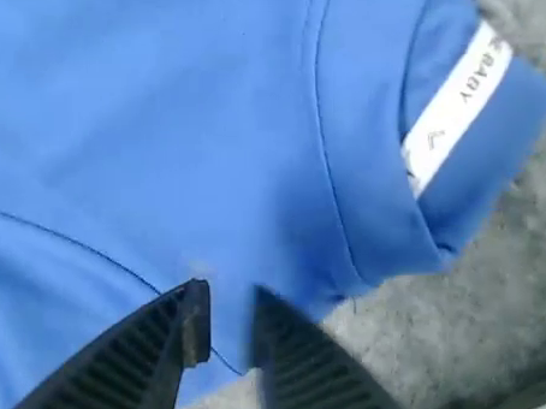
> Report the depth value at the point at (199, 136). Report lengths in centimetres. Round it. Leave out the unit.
15
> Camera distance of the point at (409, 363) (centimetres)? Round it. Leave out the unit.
19
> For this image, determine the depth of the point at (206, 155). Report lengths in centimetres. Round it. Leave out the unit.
15
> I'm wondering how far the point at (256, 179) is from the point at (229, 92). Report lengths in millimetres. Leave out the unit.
26
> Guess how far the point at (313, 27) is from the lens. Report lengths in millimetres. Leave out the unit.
145
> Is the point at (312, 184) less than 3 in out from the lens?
no
